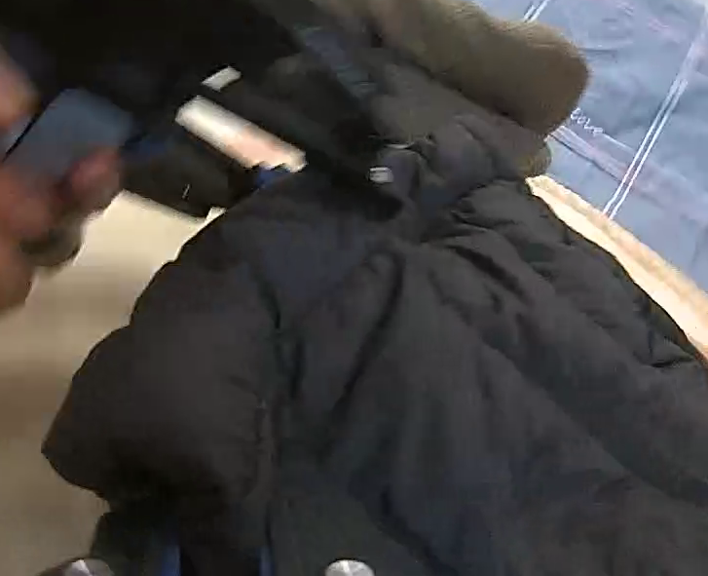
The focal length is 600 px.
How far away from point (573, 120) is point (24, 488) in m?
1.019

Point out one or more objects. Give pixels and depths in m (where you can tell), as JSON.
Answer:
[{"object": "dark navy quilted jacket", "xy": [486, 372]}, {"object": "brown fur-trimmed hood", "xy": [457, 41], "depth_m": 0.435}]

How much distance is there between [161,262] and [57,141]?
138 millimetres

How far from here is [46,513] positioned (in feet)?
0.489

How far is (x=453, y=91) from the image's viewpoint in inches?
17.96

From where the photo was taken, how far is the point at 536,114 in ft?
1.515

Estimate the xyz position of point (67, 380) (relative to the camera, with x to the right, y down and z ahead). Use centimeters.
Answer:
(-9.7, 3.2, 18.7)

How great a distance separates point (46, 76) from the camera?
109mm

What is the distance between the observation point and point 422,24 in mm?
434

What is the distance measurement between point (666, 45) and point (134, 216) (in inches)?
42.90

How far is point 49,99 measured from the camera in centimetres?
11.1

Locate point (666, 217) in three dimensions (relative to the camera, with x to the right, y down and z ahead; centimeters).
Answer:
(52.4, -11.6, 89.6)

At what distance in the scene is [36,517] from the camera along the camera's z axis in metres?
0.147

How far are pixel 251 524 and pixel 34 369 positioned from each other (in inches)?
4.98

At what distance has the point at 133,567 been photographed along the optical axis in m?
0.082
